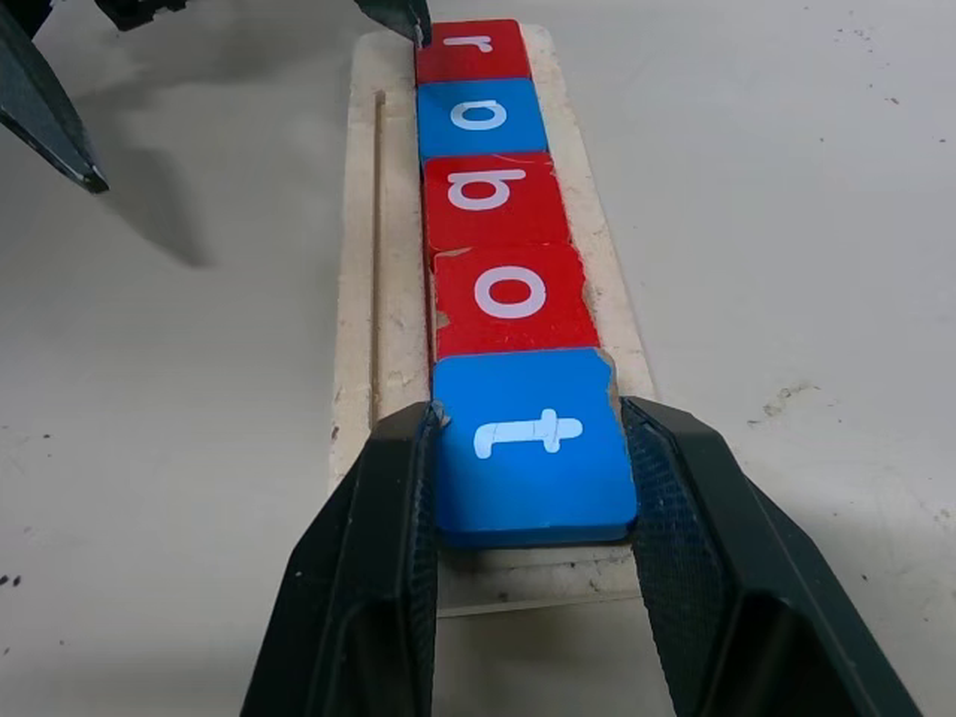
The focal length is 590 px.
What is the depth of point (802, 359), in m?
0.120
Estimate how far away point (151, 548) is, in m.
0.103
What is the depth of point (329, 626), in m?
0.056
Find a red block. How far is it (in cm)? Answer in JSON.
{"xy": [475, 48], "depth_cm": 16.6}
